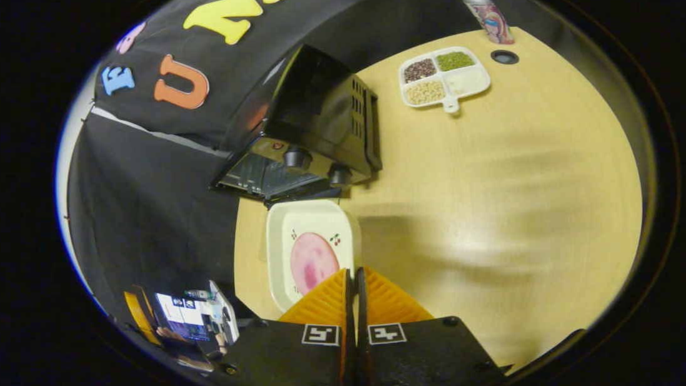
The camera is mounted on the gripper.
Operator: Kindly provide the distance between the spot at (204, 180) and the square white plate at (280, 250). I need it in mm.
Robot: 953 millimetres
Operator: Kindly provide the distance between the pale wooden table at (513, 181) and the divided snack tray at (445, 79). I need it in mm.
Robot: 215 millimetres
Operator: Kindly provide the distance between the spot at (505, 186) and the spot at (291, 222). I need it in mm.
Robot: 258 millimetres
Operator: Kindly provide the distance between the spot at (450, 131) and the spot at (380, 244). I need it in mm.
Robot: 218 millimetres
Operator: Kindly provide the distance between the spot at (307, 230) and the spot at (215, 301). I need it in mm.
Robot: 1237 millimetres
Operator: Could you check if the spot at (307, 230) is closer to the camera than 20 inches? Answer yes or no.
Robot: yes
